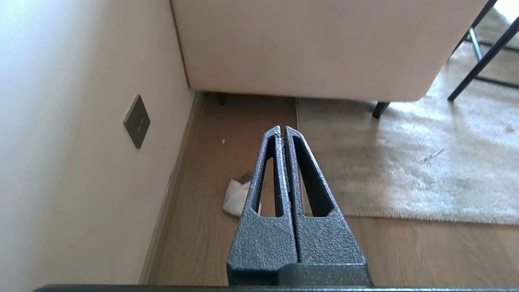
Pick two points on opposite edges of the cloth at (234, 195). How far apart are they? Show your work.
True span: about 10.1 cm
Edges: (230, 214), (239, 181)
Span in pixels = sqrt((239 - 230)^2 + (214 - 181)^2) = 34 px
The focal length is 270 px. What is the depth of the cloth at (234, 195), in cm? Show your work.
Distance from the camera = focal length * true span / span in pixels = 270 * 10.1 / 34 = 80.2 cm
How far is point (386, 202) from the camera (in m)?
0.859
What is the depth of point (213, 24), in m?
0.754
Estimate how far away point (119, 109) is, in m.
0.476
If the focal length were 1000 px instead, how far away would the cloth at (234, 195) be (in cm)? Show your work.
Distance from the camera = focal length * true span / span in pixels = 1000 * 10.1 / 34 = 297.1 cm
